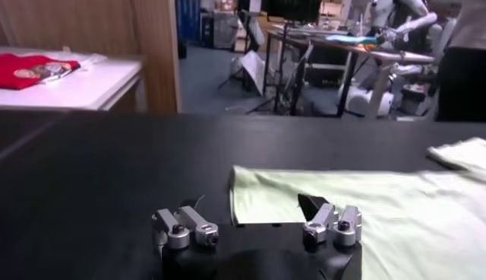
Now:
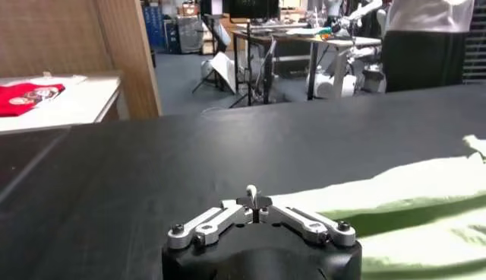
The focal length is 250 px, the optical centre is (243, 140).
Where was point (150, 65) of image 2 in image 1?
[175, 55]
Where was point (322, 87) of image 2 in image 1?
[354, 100]
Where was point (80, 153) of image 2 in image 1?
[65, 147]
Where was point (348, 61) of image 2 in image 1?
[390, 77]
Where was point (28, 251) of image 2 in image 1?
out of view
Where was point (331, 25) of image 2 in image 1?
[375, 36]
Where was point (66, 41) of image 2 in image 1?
[95, 18]
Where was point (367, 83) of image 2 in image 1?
[405, 103]
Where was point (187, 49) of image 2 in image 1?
[220, 44]
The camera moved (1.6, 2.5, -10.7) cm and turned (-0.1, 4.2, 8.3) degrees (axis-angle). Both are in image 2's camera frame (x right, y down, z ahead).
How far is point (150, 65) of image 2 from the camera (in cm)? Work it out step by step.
Match in image 1: (175, 55)
Lens distortion: small
With the camera's turn undone = (175, 55) rotated by (0.1, -4.2, -8.3) degrees = (143, 65)
Disparity in x = 143 - 150 = -7 px, too small to triangulate
Depth by eye: about 92.0 cm
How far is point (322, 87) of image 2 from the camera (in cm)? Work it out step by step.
Match in image 1: (354, 100)
Lens distortion: small
With the camera's turn undone = (354, 100) rotated by (0.1, -4.2, -8.3) degrees = (326, 87)
Disparity in x = 326 - 322 = 4 px, too small to triangulate
Depth by eye: about 276.2 cm
